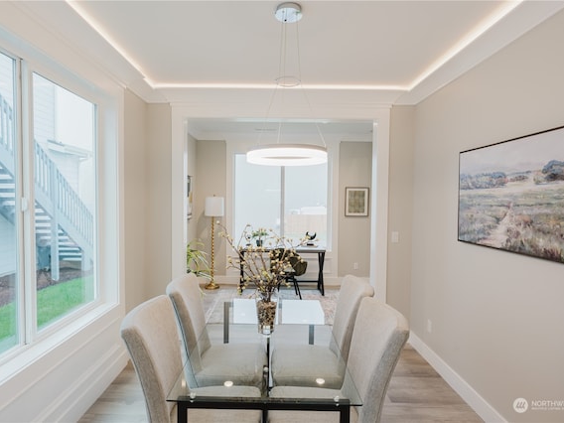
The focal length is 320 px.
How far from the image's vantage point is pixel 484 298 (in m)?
2.32

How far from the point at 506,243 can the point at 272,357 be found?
164cm

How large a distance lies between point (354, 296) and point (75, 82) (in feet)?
8.17

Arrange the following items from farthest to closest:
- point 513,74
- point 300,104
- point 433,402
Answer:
1. point 300,104
2. point 433,402
3. point 513,74

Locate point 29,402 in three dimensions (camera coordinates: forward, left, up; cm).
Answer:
(171, 138, -104)

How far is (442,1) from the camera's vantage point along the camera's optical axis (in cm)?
188

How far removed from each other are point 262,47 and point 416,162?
6.49 feet

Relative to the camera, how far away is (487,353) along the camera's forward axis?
89.9 inches

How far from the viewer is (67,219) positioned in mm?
2261

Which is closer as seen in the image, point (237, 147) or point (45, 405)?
point (45, 405)

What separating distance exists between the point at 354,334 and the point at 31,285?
1.91 meters

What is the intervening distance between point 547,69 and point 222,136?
4.60 meters

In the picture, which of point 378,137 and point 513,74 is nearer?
point 513,74

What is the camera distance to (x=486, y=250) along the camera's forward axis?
2314mm

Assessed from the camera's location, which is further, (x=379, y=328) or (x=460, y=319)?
(x=460, y=319)

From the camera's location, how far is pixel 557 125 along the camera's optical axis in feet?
5.69

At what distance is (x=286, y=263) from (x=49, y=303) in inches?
62.3

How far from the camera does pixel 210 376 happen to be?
1806mm

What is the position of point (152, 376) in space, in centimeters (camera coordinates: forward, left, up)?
(134, 55, -70)

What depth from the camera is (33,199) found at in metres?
1.85

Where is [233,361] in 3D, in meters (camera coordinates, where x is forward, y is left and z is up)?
(1.98, 0.30, -0.93)

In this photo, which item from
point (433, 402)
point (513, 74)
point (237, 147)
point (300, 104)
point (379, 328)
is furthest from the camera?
point (237, 147)

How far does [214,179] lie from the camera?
5.76m
